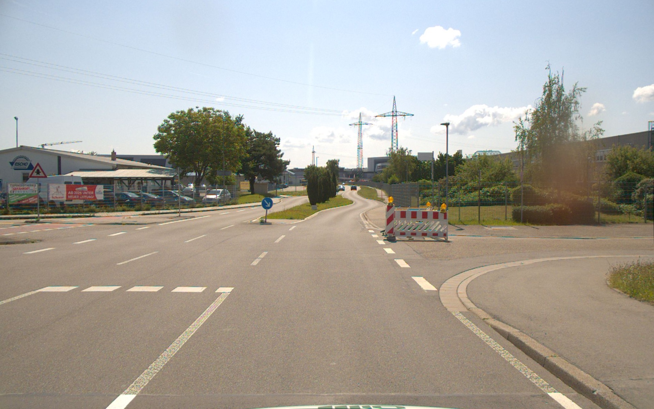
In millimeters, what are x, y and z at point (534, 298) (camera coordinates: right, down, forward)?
(3076, 1406, 8375)

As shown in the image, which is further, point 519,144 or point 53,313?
point 519,144

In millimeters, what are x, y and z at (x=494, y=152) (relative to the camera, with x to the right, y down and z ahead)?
(15902, -4549, 54102)

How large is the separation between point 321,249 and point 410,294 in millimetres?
7232

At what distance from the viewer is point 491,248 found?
1691cm

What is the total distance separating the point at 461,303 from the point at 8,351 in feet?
19.0

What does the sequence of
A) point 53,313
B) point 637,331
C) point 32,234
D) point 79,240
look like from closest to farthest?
point 637,331 < point 53,313 < point 79,240 < point 32,234

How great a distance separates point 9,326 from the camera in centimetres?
650

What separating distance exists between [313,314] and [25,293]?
15.7 feet

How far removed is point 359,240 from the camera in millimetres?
19013

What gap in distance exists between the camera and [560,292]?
8.84 m

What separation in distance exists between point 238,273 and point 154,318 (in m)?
4.05

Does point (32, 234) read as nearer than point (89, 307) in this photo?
No

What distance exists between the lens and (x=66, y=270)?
37.1 ft

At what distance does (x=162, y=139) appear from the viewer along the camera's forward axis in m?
66.2

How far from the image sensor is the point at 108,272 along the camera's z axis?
433 inches

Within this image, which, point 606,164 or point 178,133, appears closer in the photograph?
point 606,164

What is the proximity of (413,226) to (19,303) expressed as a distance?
1862cm

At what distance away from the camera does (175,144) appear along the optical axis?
219 ft

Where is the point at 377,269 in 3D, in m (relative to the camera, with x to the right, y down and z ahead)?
(0.96, 1.39, 11.82)

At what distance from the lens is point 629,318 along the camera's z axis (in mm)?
6699

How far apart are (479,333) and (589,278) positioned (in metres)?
4.99

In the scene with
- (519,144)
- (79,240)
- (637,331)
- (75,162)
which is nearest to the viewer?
(637,331)
